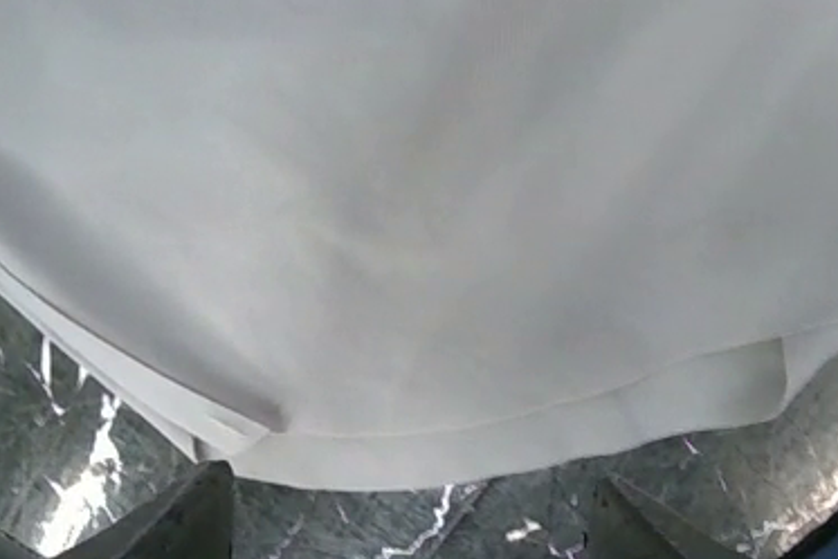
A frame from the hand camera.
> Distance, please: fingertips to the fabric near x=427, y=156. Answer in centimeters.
Approximately 7.1 centimeters.
